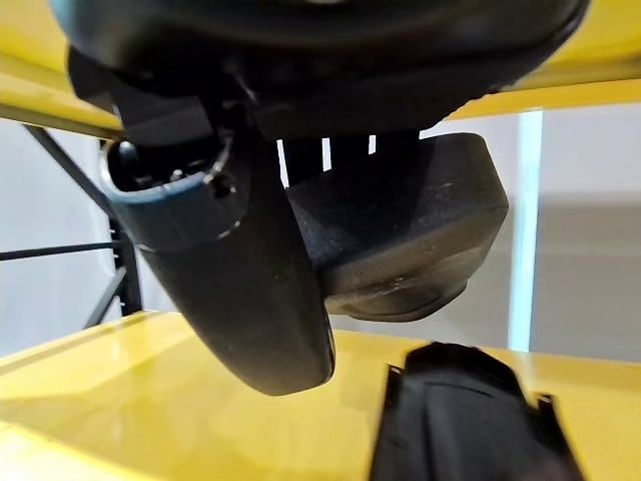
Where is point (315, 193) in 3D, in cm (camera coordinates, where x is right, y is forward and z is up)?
(-0.1, 8.8, 1.5)

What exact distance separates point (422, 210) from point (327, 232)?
0.082 ft

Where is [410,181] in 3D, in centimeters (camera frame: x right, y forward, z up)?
(2.4, 7.9, 1.7)

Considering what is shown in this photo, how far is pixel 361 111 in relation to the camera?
0.06 meters

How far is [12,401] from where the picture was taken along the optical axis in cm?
34.9

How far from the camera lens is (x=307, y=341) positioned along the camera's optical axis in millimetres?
75

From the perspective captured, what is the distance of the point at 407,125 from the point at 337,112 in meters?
0.02

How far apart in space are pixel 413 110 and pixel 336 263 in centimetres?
3.8

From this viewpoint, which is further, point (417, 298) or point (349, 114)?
point (417, 298)

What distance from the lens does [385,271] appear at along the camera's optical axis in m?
0.08

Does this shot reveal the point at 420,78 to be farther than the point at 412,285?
No

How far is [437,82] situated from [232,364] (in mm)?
77

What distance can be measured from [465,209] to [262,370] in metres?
0.07

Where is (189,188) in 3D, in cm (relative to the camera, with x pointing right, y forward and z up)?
(-2.1, 5.0, 1.0)

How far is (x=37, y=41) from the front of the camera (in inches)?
6.46

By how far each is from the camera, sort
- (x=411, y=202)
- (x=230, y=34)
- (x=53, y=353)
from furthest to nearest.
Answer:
(x=53, y=353), (x=411, y=202), (x=230, y=34)

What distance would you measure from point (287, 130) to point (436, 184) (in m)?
0.04

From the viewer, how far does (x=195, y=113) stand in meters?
0.05

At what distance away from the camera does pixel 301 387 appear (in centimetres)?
8.6

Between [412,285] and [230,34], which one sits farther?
[412,285]

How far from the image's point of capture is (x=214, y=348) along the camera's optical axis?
0.07 m

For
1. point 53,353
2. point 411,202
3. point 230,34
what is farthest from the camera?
point 53,353

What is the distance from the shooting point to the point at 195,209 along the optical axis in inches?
2.02
